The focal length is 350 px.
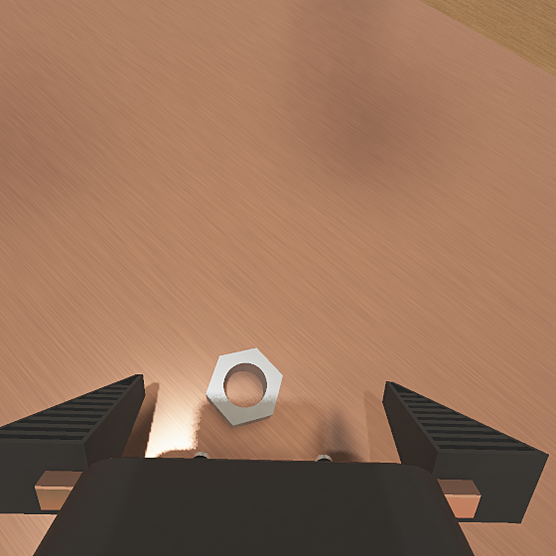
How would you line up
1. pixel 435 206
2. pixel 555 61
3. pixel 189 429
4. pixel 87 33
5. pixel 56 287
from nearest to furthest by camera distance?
pixel 189 429
pixel 56 287
pixel 435 206
pixel 87 33
pixel 555 61

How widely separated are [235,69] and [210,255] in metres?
0.193

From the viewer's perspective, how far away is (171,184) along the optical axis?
23.3cm

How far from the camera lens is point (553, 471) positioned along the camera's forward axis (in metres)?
0.182

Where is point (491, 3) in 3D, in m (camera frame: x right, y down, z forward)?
(1.219, -1.565, 1.967)

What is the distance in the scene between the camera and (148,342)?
18.2 centimetres

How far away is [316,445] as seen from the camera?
0.170 meters

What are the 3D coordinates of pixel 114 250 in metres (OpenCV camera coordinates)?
(-0.096, -0.016, 0.204)

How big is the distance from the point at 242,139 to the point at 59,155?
126 mm

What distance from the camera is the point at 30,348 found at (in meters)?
0.171

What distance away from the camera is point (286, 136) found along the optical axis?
0.895ft

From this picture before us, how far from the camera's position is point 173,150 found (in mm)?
248

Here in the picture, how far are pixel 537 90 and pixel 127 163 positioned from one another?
41.6 cm

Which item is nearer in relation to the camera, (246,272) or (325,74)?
(246,272)

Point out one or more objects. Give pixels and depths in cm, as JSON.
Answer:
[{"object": "nut", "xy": [253, 366], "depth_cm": 17.1}]

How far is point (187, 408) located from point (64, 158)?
0.184m

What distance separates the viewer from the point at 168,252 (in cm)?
20.8

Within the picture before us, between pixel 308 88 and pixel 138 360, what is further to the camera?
pixel 308 88
